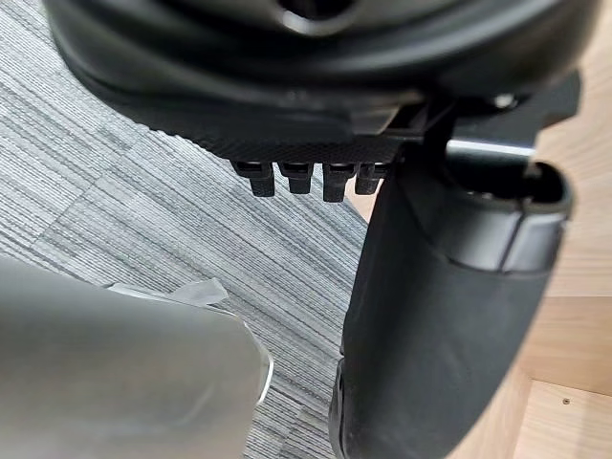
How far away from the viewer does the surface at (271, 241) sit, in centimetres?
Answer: 52.9 centimetres.
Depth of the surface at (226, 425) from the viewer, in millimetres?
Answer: 134 millimetres.
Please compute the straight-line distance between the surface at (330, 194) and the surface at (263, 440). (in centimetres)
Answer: 48.2 centimetres.
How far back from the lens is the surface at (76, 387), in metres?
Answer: 0.091 metres.
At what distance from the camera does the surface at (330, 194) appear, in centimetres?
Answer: 16.7 centimetres.
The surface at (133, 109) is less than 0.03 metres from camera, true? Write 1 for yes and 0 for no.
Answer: 0
